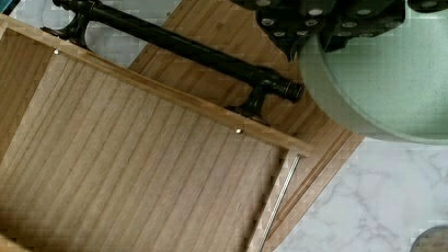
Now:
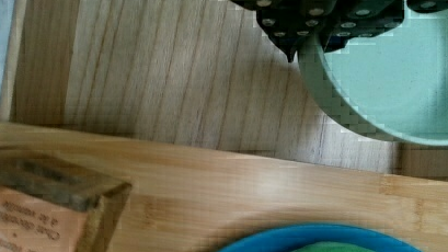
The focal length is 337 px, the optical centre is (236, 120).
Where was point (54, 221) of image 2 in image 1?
out of view
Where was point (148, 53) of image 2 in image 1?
[63, 149]
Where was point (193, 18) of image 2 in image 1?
[102, 132]
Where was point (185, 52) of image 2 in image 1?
[89, 156]
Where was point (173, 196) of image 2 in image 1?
out of view
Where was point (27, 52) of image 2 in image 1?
out of view
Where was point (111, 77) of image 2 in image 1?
[33, 159]
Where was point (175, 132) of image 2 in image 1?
[62, 214]
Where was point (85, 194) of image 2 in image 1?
out of view
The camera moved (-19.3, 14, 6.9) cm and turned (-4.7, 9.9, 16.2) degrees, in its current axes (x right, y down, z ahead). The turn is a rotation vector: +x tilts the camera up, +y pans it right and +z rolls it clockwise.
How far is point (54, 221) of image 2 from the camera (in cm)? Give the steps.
Same point in image 1: out of view, so can't triangulate
Depth by eye ≈ 18.3 cm
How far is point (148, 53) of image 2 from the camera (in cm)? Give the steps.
Same point in image 1: (63, 149)
Lens distortion: small
With the camera's turn undone = (63, 149) rotated by (4.7, -9.9, -16.2) degrees = (-2, 184)
Disparity in x = -2 - 148 = -150 px
Pixels from centre = -2 - 236 = -238 px
Depth = (focal length * move right - pixels from centre * move ahead) / disparity = (337 * (-19.3) - (-238) * 6.9) / (-150) = (-6504.1 - (-1642.2)) / (-150) = -4861.9 / (-150) = 32.4 cm
